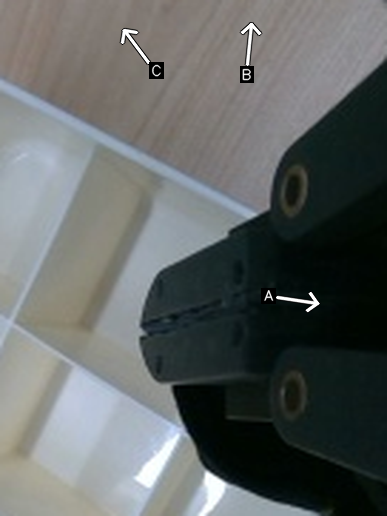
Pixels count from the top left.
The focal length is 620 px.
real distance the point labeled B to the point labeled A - 0.169m.
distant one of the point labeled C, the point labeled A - The point labeled C.
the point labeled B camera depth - 0.229m.
